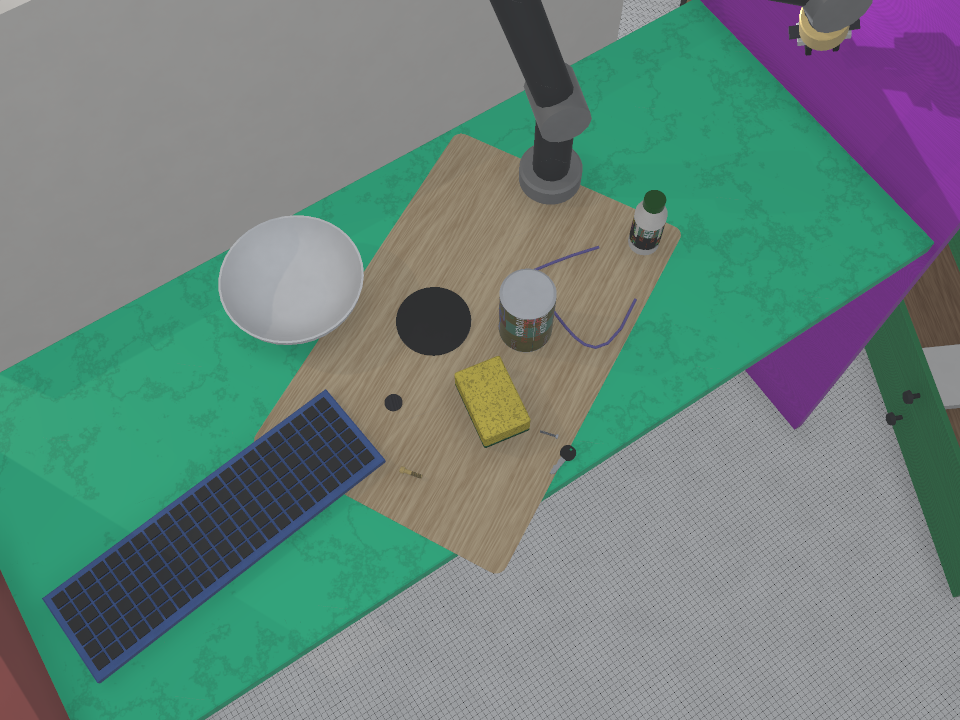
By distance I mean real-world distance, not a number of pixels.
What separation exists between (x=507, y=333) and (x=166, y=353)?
1.545 feet

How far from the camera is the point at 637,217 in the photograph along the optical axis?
4.597 ft

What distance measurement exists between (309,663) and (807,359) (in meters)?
1.12

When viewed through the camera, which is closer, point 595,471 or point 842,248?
point 842,248

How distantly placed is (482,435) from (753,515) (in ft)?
3.19

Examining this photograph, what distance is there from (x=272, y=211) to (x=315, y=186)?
0.09 metres

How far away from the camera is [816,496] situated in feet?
6.91

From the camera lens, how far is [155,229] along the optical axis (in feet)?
5.43

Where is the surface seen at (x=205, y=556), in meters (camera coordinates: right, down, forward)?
(-0.342, 0.245, 1.276)

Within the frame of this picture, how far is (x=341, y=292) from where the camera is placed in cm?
143.3

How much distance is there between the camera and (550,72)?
4.119 feet

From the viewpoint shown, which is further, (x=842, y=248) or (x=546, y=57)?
(x=842, y=248)

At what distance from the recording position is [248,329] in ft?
4.52

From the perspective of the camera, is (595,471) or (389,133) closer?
(389,133)

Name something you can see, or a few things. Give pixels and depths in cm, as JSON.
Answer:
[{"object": "bottle", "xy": [648, 223], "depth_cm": 139.4}, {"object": "key", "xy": [564, 457], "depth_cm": 134.1}]

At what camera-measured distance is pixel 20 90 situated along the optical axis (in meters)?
1.29

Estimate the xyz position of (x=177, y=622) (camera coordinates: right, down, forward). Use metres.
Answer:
(-0.371, 0.322, 1.255)

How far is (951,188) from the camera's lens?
138.8 cm
